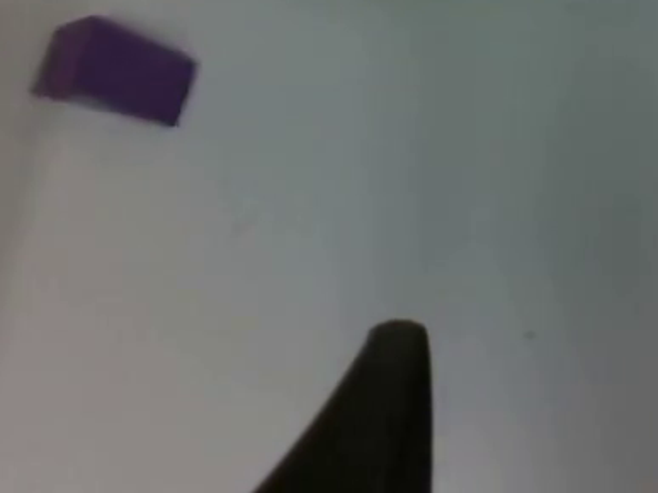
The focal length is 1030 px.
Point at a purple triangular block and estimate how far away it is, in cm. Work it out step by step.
Location: (114, 70)
Edges: (46, 50), (191, 86)
Size in pixels = √((191 − 46)² + (86 − 50)²) = 149 px
True size ≈ 5.8 cm
Distance = focal length × true size ÷ size in pixels = 1030 × 5.8 ÷ 149 = 40.1 cm
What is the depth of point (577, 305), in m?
0.371
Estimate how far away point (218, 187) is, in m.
0.390
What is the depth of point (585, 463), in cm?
35.4
